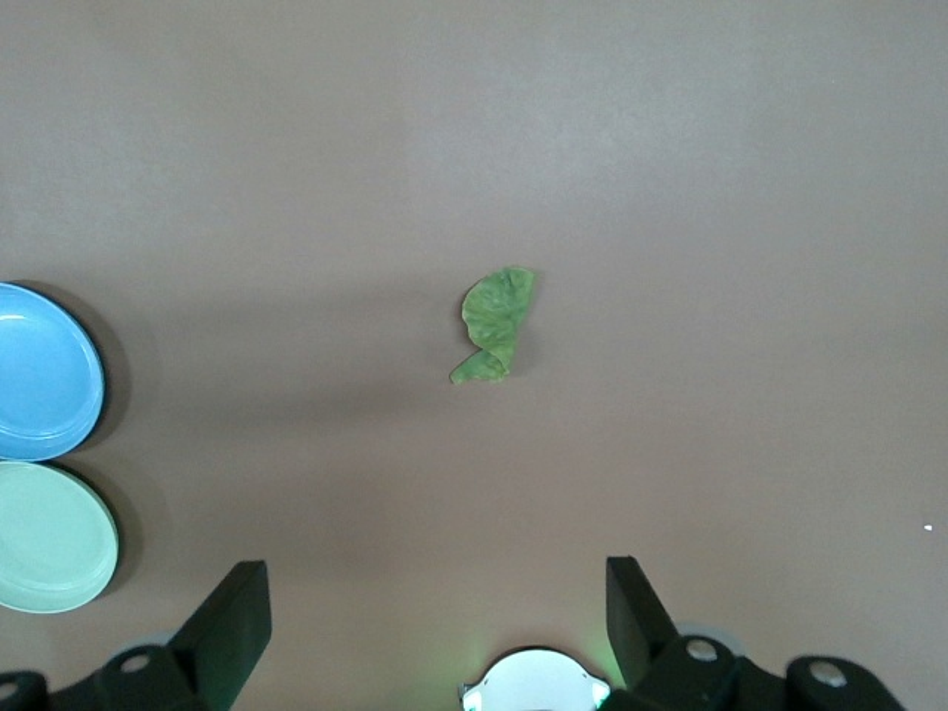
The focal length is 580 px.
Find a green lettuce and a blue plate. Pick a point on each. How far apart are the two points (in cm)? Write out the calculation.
Green lettuce: pixel (495, 307), depth ≈ 59.5 cm
Blue plate: pixel (51, 369), depth ≈ 61.6 cm
Offset across the image ≈ 48.6 cm
Depth offset = 61.6 − 59.5 = 2.1 cm
Total distance = √(offset across the image² + depth offset²) = √(48.6² + 2.1²) = 48.6 cm
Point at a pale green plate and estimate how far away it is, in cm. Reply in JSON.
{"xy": [57, 526], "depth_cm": 66.2}
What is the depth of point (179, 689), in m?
0.095
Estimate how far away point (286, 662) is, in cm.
72.6
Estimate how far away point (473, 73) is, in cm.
54.7
